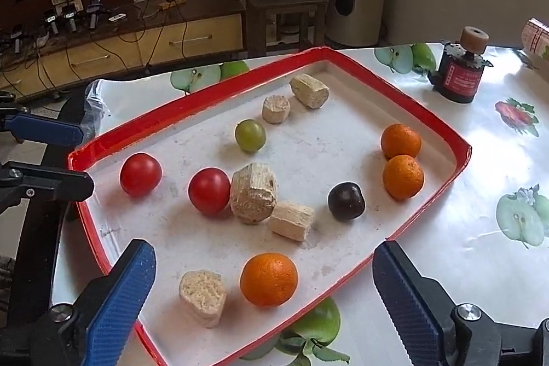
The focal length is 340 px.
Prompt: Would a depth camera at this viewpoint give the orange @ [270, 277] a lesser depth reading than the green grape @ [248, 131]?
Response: yes

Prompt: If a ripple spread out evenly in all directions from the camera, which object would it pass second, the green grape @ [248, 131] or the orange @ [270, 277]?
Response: the green grape

